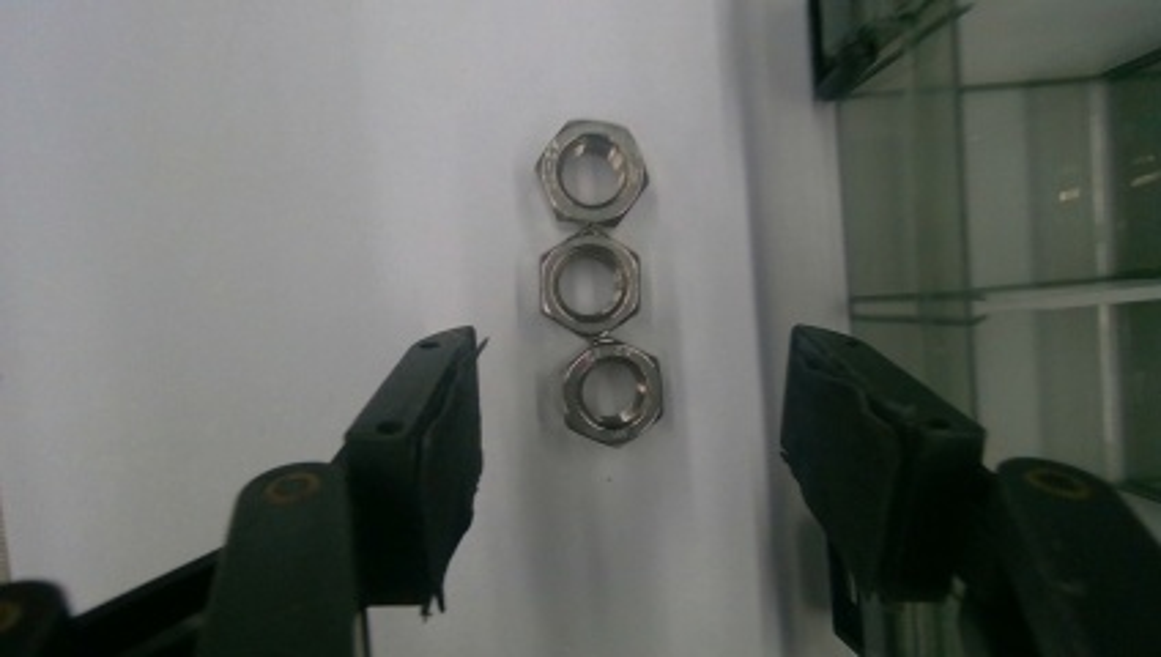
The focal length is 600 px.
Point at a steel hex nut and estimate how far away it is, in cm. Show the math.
Position in the image: (587, 247)
Edge pixels: (590, 231), (590, 335)
Span in the image = 335 - 231 = 104 px
Real span ≈ 2.2 cm
Distance = focal length · real span / span in the image = 600 · 2.2 / 104 = 12.7 cm
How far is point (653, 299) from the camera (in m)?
0.136
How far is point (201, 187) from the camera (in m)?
0.129
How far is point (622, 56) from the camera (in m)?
0.132
